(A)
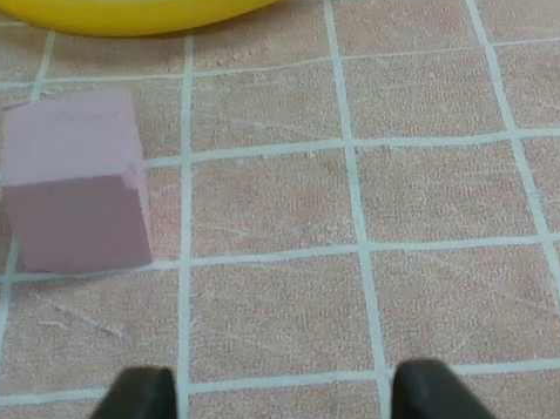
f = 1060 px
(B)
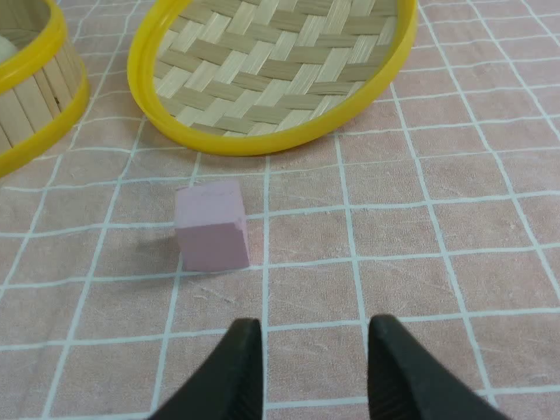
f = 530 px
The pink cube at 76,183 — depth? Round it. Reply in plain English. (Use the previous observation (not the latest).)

Roughly 27 centimeters.

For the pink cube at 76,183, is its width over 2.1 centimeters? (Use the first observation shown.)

yes

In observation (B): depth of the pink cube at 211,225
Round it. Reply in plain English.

I'd estimate 27 centimeters.

